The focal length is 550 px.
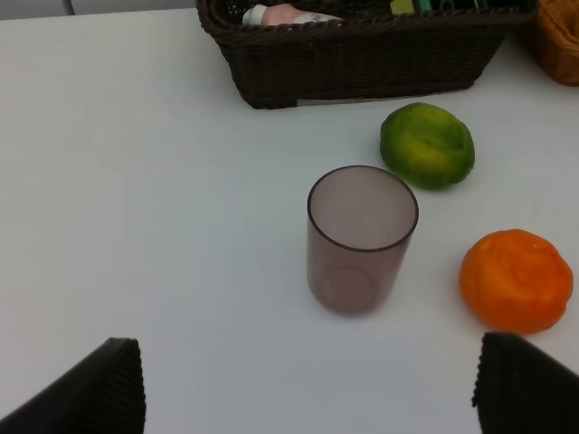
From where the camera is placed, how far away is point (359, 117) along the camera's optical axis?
0.517 m

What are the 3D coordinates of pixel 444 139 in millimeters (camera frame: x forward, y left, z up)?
(431, -117, 63)

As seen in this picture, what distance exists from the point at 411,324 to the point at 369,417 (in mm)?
74

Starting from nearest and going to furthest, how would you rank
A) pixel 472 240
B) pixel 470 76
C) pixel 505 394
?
pixel 505 394
pixel 472 240
pixel 470 76

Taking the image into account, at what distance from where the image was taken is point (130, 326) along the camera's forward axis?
379mm

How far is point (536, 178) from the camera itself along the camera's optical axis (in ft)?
1.564

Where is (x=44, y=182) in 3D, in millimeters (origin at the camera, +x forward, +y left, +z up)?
(455, 205, 31)

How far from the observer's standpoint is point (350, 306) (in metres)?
0.370

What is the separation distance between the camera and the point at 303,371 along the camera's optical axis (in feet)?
1.192

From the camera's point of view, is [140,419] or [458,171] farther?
[458,171]

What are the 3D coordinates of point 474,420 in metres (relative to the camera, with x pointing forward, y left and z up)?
(0.347, -0.113, -0.126)

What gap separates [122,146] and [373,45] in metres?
0.232

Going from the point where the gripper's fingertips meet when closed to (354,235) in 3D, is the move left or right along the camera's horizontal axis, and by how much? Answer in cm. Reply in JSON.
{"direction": "right", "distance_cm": 3.6}

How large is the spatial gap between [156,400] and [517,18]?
0.394 m

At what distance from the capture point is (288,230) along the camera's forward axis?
435 mm

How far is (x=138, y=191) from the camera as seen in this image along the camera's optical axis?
453mm

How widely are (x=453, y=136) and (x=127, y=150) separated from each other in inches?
10.83

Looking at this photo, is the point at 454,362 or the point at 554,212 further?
the point at 554,212

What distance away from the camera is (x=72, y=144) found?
483 millimetres

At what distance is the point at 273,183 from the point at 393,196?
5.61 inches

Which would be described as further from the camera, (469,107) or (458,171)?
(469,107)

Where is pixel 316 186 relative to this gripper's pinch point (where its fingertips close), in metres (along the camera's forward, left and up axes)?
(0.211, -0.010, 0.050)

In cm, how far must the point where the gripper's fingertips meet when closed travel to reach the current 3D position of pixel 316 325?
26.4

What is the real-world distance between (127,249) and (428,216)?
9.41 inches

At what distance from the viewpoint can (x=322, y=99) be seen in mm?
517

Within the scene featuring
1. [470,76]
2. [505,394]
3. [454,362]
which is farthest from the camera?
[470,76]

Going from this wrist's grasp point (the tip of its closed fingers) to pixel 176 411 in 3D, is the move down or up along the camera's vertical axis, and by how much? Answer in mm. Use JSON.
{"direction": "down", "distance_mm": 90}
